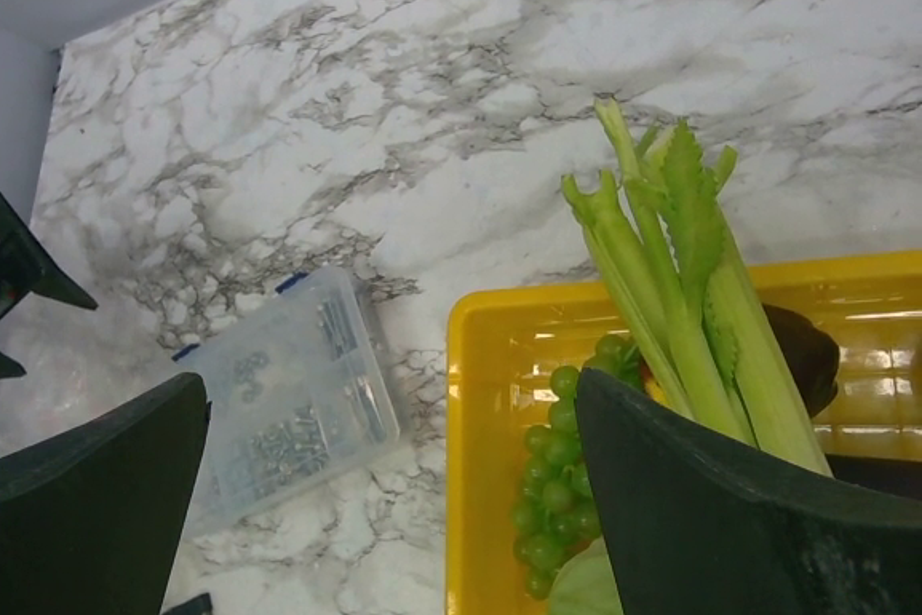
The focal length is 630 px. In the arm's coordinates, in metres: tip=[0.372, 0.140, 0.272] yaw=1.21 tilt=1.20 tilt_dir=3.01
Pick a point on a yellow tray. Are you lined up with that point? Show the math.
Yellow tray: at (515, 334)
Where the gripper would land if lowered vertically: (629, 434)
Offset right in the image: about -0.056 m
Offset up in the image: about 0.060 m
Image right, in the arm's axes = (cos(yaw), sin(yaw)) = (cos(1.21), sin(1.21)) = (0.353, 0.936)
Image up, in the arm's axes = (-sin(yaw), cos(yaw)) = (-0.936, 0.353)
Move = offset right * image right + offset up * image up = -0.056 * (0.353, 0.936) + 0.060 * (-0.936, 0.353) = (-0.076, -0.031) m
Target = tip + move = (0.372, 0.140) + (-0.076, -0.031) = (0.296, 0.109) m
Length of the move = sqrt((-0.076)^2 + (-0.031)^2) = 0.082 m
Lined up (within 0.02 m)? 0.082 >= 0.02, so no
